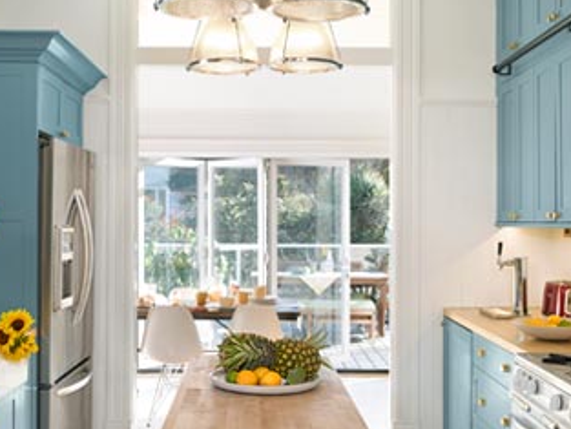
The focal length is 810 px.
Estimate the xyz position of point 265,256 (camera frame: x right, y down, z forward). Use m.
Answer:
(-0.21, 0.44, 8.46)

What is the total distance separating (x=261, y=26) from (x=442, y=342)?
9.24 feet

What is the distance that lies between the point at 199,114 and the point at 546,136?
16.2 ft

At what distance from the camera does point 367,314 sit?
8590 millimetres

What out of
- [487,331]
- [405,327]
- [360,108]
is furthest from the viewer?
[360,108]

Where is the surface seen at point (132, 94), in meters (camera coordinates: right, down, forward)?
(-0.92, -0.72, 4.87)

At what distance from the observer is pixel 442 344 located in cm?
486

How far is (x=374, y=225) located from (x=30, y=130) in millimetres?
5273

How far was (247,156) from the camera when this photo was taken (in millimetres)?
8387

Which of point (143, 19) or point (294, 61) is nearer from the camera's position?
point (294, 61)

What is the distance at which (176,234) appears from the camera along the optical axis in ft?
27.8

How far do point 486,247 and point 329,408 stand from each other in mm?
2696

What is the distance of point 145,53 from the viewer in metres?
4.91

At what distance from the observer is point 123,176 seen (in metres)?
4.85

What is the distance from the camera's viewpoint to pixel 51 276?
12.7 feet

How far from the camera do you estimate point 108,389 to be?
15.8 feet

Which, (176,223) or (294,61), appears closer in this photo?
(294,61)

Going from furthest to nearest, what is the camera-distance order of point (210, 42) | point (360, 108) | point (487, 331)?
1. point (360, 108)
2. point (487, 331)
3. point (210, 42)

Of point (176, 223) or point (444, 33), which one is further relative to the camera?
point (176, 223)

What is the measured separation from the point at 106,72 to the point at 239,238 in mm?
3872

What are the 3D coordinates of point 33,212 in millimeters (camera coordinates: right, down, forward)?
(-1177, -8, 3804)

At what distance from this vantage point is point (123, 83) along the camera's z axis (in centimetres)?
485

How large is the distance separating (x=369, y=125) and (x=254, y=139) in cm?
119
